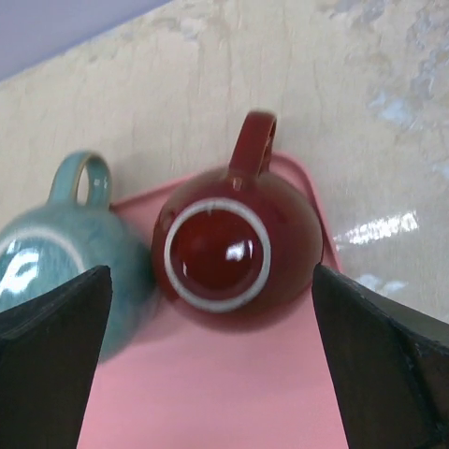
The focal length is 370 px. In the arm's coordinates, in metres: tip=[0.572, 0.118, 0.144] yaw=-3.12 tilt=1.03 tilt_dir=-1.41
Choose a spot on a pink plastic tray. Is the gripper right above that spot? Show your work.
Pink plastic tray: pixel (191, 387)
Spot straight below the gripper: (226, 275)
Error right in the image ≈ -0.046 m
Error up in the image ≈ -0.080 m
Image right, in the arm's axes = (cos(yaw), sin(yaw)) = (cos(-3.12), sin(-3.12)) = (-1.000, -0.022)
Image up, in the arm's axes = (-sin(yaw), cos(yaw)) = (0.022, -1.000)
Move = error right * image right + error up * image up = -0.046 * (-1.000, -0.022) + (-0.080) * (0.022, -1.000) = (0.044, 0.081) m
Goal = tip + move = (0.572, 0.118) + (0.044, 0.081) = (0.616, 0.199) m
Distance to move = sqrt(0.044^2 + 0.081^2) = 0.092 m
Lined up (within 0.02 m)? 0.092 >= 0.02, so no
